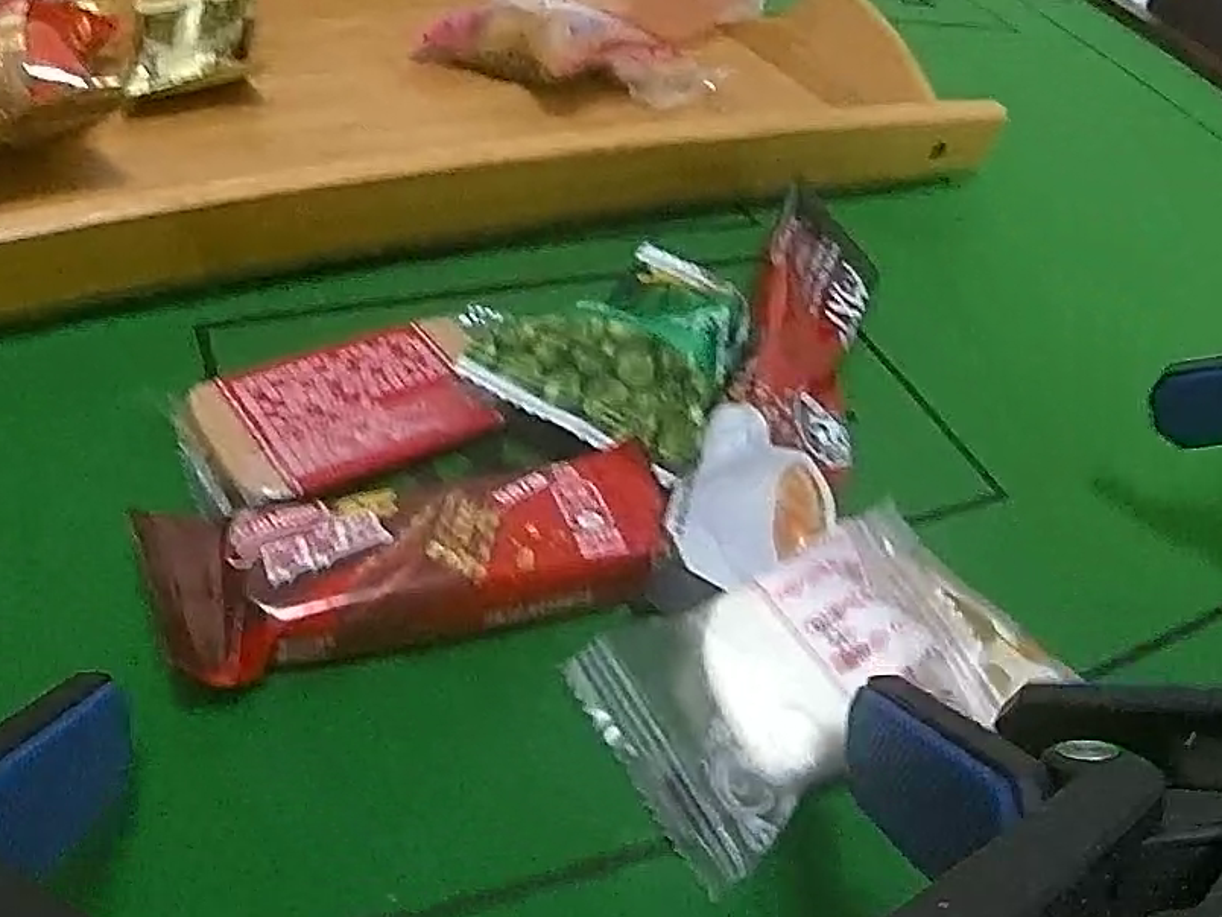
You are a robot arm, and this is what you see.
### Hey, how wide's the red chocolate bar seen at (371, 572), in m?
0.027

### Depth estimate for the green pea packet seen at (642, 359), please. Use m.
0.221

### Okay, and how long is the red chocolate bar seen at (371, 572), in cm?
8.8

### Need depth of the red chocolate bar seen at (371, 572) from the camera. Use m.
0.183

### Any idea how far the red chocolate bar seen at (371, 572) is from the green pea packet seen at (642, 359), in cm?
7.2

